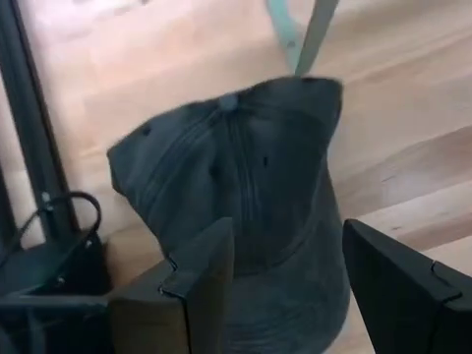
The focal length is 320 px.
(1) Follow the gripper's pointing line: does it get within 0.6 inches of the hat at [237, 187]?
Solution: nope
(2) Robot, how far forward along the gripper's axis is the hat at [237, 187] from your fingertips?
Solution: 4.6 inches
